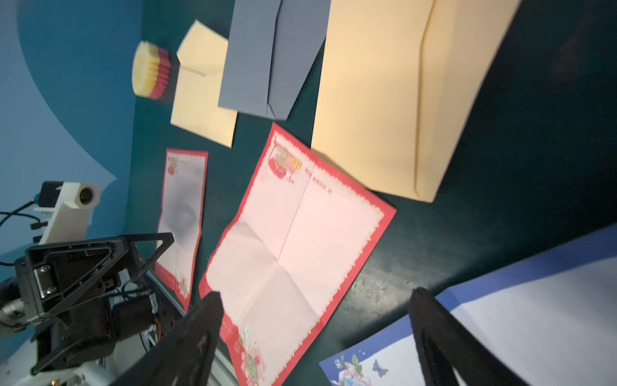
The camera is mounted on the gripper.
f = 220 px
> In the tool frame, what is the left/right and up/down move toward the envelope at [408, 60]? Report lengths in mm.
Right: 78 mm; up: 91 mm
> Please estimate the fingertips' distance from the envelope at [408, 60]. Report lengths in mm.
179 mm
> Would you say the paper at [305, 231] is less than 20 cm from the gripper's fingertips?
Yes
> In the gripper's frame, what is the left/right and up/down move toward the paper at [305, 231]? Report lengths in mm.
Left: 5 mm; down: 57 mm
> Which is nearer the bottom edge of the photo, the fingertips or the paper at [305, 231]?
The fingertips
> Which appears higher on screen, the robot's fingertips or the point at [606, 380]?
The robot's fingertips
